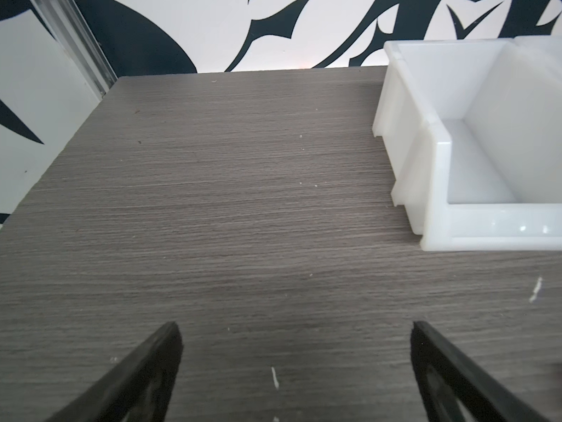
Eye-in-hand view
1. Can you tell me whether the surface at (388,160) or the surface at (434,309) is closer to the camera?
The surface at (434,309), I think.
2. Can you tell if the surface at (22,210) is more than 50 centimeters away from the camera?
no
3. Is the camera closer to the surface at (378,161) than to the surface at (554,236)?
no
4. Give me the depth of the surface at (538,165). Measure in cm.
It's roughly 17.4 centimeters from the lens.
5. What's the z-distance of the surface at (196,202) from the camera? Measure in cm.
Looks like 22.7 centimeters.
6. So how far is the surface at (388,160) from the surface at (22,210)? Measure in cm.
Roughly 35.8 centimeters.
